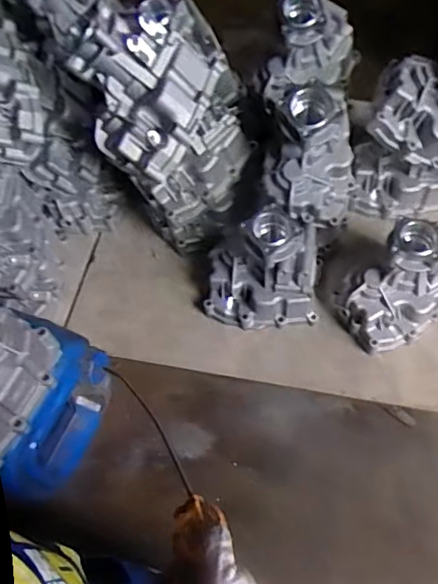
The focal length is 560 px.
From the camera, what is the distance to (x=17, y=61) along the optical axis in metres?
1.10

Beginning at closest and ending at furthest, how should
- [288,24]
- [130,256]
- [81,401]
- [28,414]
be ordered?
[28,414] < [81,401] < [288,24] < [130,256]

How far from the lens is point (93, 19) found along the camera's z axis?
992 millimetres

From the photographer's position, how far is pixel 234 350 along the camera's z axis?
113.0cm

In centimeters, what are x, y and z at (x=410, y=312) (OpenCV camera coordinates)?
(37.6, 4.0, 106.6)

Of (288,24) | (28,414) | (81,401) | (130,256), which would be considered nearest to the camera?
(28,414)

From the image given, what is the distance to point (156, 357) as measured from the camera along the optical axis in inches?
45.02

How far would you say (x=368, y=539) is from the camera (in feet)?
2.91

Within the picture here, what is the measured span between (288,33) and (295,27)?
19 millimetres

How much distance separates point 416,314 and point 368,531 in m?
0.43

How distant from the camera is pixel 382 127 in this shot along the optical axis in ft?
3.66

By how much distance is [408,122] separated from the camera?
3.619 feet

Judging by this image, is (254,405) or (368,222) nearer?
(254,405)

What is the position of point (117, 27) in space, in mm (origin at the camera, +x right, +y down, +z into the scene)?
(-150, -399, 973)

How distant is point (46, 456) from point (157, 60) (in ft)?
2.22

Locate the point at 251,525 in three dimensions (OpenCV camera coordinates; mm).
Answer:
(57, 421, 948)

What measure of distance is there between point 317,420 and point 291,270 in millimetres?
293

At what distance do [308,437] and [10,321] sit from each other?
0.56 metres

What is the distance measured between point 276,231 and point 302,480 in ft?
1.54

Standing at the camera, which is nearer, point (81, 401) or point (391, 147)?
point (81, 401)

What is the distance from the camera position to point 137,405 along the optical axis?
43.08 inches

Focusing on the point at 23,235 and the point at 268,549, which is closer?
the point at 268,549

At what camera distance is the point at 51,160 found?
1.16m
